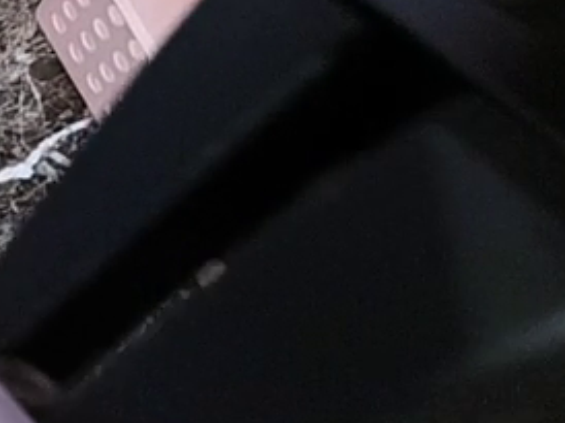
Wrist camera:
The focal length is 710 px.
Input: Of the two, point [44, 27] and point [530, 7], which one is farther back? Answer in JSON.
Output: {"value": "point [44, 27]"}
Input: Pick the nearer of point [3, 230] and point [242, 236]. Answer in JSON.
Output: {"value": "point [242, 236]"}
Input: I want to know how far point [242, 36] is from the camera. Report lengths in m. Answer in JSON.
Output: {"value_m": 0.063}
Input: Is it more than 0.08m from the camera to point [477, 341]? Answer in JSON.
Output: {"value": false}
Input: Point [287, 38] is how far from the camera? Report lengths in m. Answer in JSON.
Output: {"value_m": 0.061}
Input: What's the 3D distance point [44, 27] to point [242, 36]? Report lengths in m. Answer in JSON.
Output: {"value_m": 0.257}
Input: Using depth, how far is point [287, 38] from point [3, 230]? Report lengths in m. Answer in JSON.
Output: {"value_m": 0.248}
